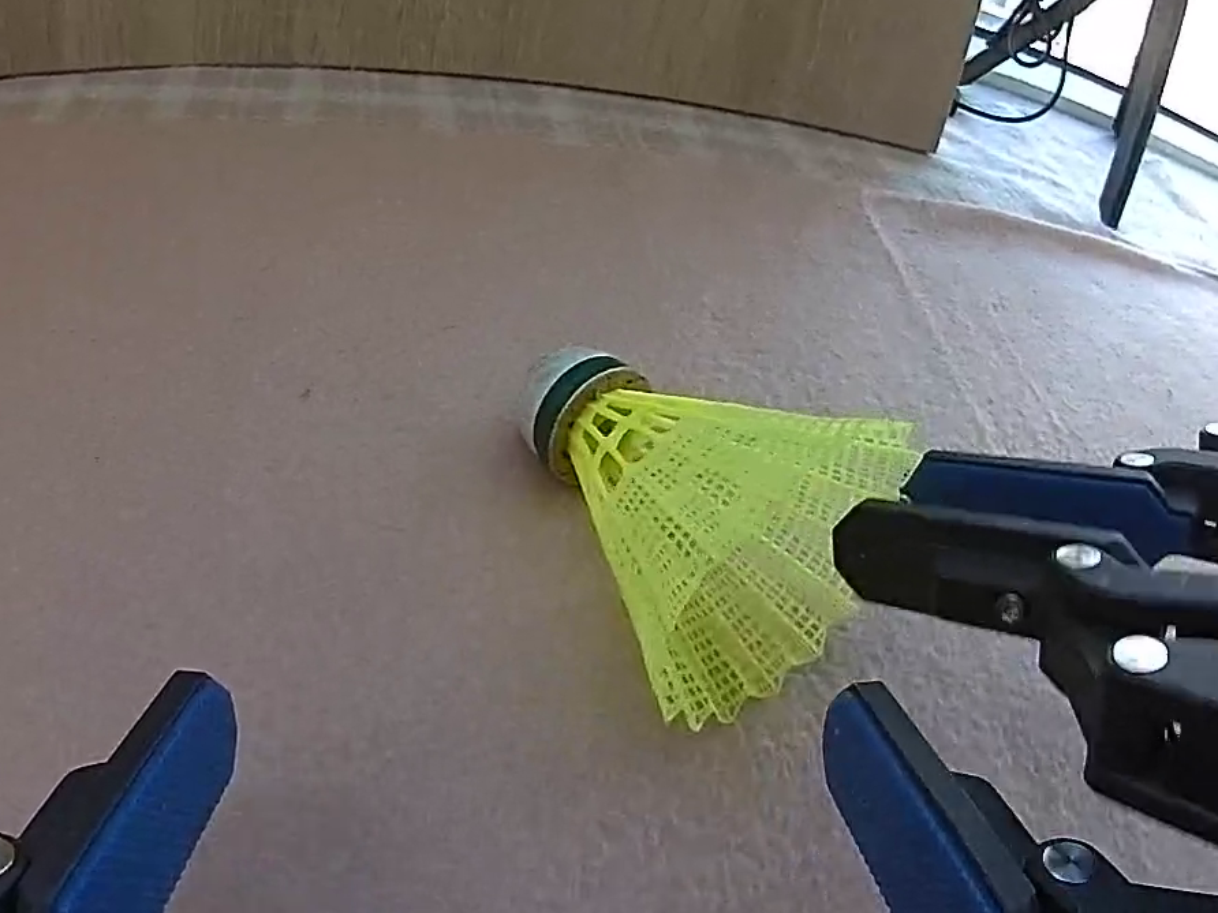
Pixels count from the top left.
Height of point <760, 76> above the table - 0.016 metres
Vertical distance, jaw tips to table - 0.017 metres
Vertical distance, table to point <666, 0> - 0.041 metres
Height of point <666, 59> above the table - 0.016 metres
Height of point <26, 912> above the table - 0.055 metres
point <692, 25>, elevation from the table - 0.032 metres
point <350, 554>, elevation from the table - 0.000 metres
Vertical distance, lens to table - 0.137 metres
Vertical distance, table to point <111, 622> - 0.000 metres
